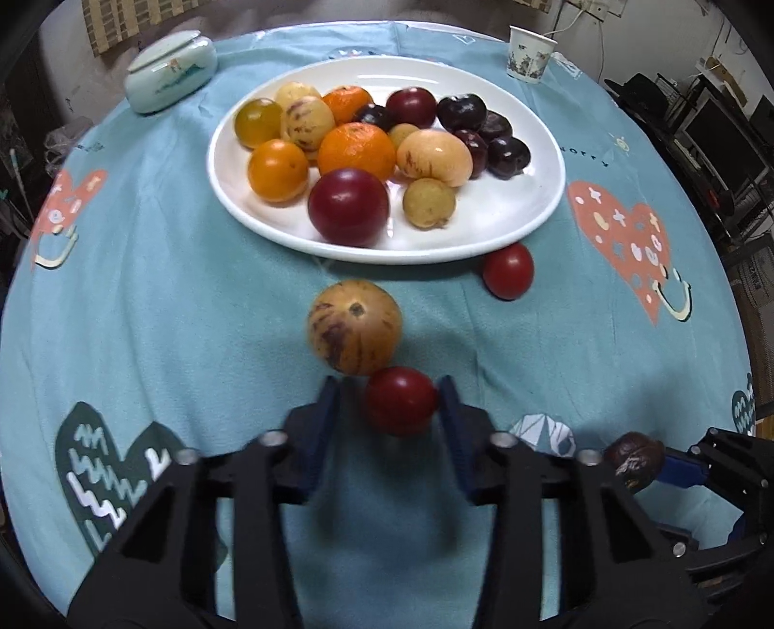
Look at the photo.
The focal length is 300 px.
For reaching the white oval plate near (546, 193), does the small red fruit near (401, 400) go up or down in the picture? -> up
With an aperture of 2cm, is the gripper too narrow for the striped yellow fruit near (354, 327)? -> yes
Relative to the white oval plate near (546, 193), tell me if the striped yellow fruit near (354, 327) is right or left in the image. -> left
Horizontally in the image, is the white oval plate near (546, 193) on the left or the right of the small red fruit near (401, 400)? -> right
The white oval plate near (546, 193) is the goal: which vertical direction on screen gets the striped yellow fruit near (354, 327) there? -> up
